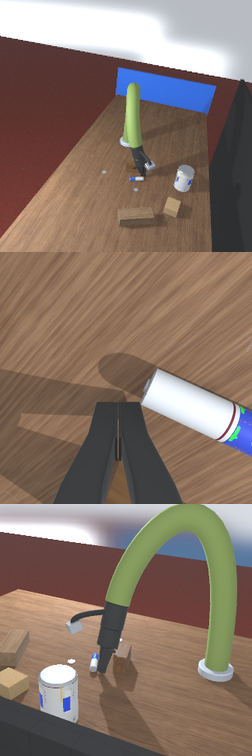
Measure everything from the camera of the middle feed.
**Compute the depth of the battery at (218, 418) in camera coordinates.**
I'd estimate 0.102 metres.

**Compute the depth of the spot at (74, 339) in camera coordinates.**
I'd estimate 0.123 metres.

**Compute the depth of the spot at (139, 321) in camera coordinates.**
I'd estimate 0.114 metres.

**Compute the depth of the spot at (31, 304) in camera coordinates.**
I'd estimate 0.122 metres.

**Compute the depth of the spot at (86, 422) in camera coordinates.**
I'd estimate 0.136 metres.

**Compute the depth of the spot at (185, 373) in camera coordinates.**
I'd estimate 0.117 metres.

